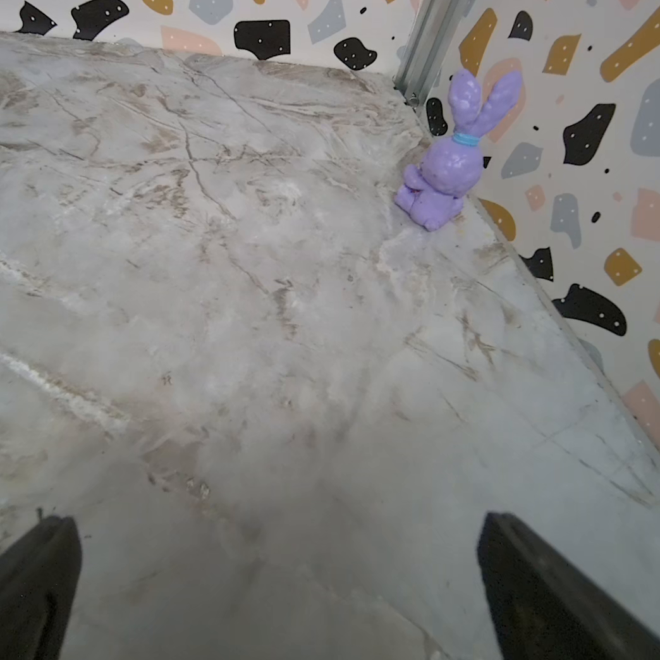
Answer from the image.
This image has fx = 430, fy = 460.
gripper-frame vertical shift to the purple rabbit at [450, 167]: up 38 mm
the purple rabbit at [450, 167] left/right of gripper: right
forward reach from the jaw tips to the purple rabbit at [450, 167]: 194 mm
